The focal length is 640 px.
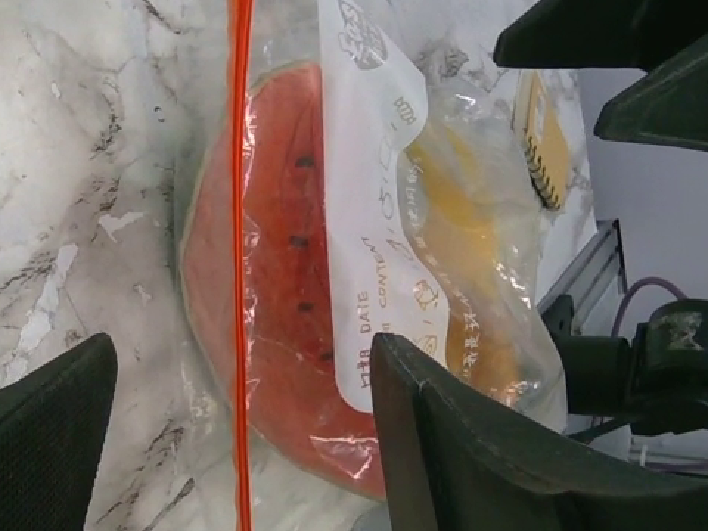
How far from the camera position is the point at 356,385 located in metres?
0.192

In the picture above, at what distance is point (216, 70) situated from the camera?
0.242 meters

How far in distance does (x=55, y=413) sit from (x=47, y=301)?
93 millimetres

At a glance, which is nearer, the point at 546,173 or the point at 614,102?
the point at 614,102

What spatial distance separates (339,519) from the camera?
0.986 feet

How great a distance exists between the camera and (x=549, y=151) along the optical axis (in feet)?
1.850

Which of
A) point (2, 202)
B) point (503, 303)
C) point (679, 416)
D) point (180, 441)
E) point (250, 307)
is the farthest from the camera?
point (679, 416)

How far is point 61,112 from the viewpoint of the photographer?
183 mm

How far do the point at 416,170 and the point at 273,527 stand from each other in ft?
0.508

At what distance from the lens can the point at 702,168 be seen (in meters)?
0.724

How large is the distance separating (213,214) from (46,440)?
110 millimetres

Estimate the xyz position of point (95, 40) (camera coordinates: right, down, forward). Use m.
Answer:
(-0.083, -0.072, 0.195)

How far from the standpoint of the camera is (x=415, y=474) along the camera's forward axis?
0.325 ft

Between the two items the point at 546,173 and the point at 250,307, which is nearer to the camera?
the point at 250,307

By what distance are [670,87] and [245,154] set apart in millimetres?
142

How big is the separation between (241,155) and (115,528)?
0.124 m

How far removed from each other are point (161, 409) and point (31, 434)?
0.131 metres

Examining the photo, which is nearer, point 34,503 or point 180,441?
point 34,503

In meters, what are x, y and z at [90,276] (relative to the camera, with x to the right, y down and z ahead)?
(-0.082, 0.003, 0.190)

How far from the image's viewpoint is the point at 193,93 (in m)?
0.231

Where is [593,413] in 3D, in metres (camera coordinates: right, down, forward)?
(0.178, 0.112, 0.506)

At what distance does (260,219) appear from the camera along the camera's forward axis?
19.1 cm

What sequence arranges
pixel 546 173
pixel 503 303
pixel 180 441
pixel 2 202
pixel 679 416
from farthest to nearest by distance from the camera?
1. pixel 546 173
2. pixel 679 416
3. pixel 503 303
4. pixel 180 441
5. pixel 2 202
